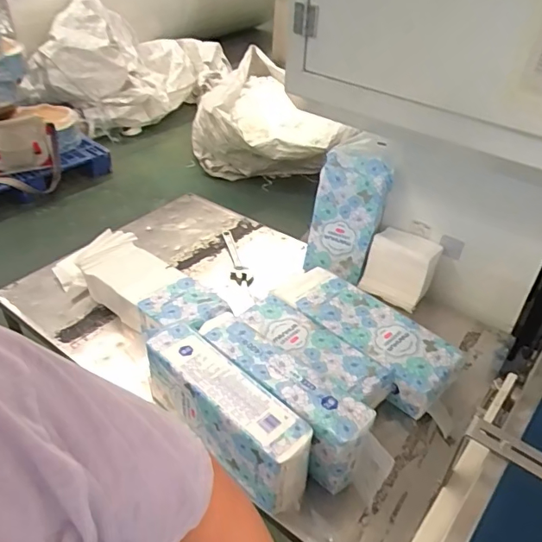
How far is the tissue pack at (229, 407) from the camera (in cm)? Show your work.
Endpoints: (152, 335), (303, 492)
Actual span ~ 39.6 cm
Span in pixels = sqrt((303 - 152)**2 + (492 - 335)**2) = 218 px
Focal length ~ 500 px
Depth = focal length * actual span / span in pixels = 500 * 39.6 / 218 = 90.8 cm
